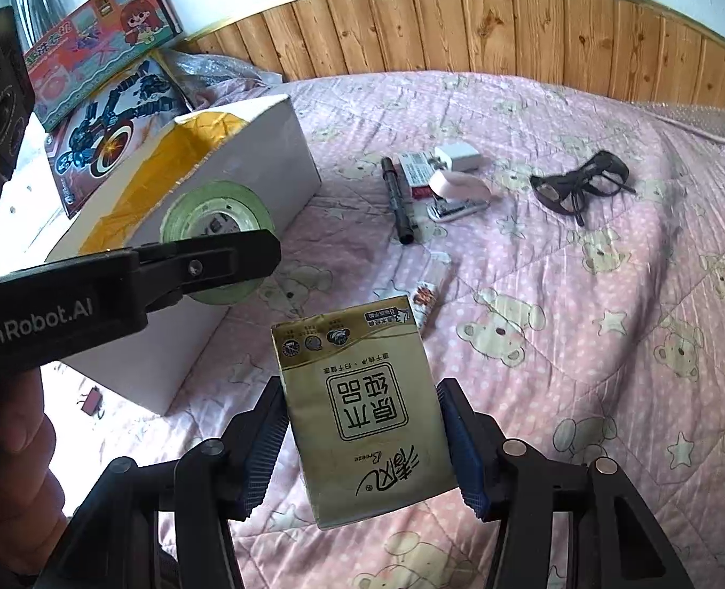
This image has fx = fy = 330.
Q1. The spot at column 444, row 245 closer than 100 mm to the lens?
A. Yes
B. No
A1. B

Q2. How far off is the spot at column 298, row 544 from the spot at column 190, row 237?
A. 187 mm
B. 98 mm
A2. A

Q3. What's the depth to the spot at column 344, row 54?
A. 1167 mm
B. 572 mm
A3. B

Q4. If you stretched a string from the spot at column 476, row 385 straight to the spot at column 344, row 54, how long would it be?
A. 326 mm
B. 698 mm
C. 152 mm
D. 71 mm
A4. B

Q5. what is the distance from camera to the spot at column 298, row 544 minus the distance to the spot at column 190, row 237
A. 53 mm
B. 77 mm
A5. A

Q6. Report the point-to-point distance between the spot at column 444, row 245 and the spot at column 442, row 293.
A. 87 mm
B. 51 mm
C. 30 mm
A6. B

